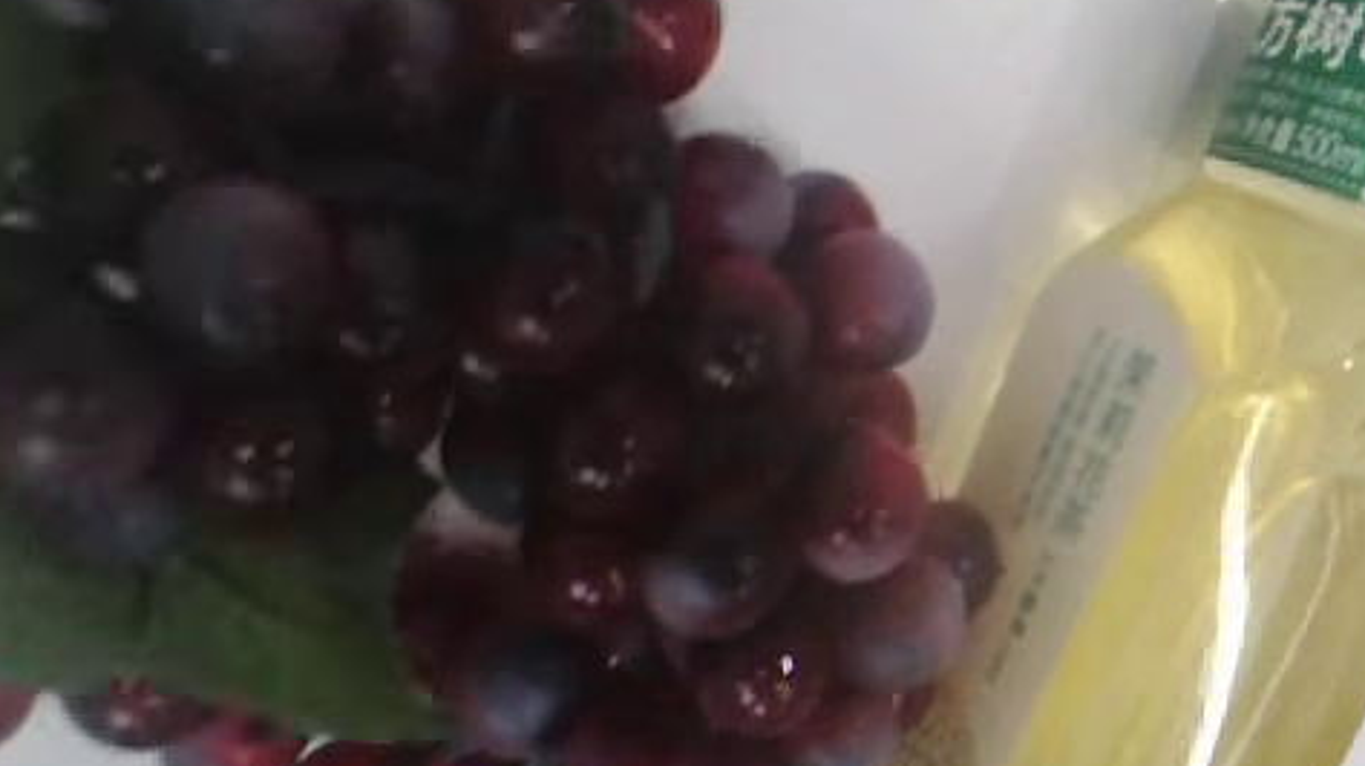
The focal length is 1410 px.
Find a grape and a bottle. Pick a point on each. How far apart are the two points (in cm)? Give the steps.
Grape: pixel (908, 623), depth ≈ 18.3 cm
Bottle: pixel (1233, 465), depth ≈ 18.9 cm
Difference in the image plane ≈ 4.8 cm
Depth difference = 18.9 − 18.3 = 0.6 cm
Straight-line distance = √(difference in the image plane² + depth difference²) = √(4.8² + 0.6²) = 4.8 cm
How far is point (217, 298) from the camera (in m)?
0.13
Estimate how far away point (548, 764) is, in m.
0.21
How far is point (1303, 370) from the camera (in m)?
0.19
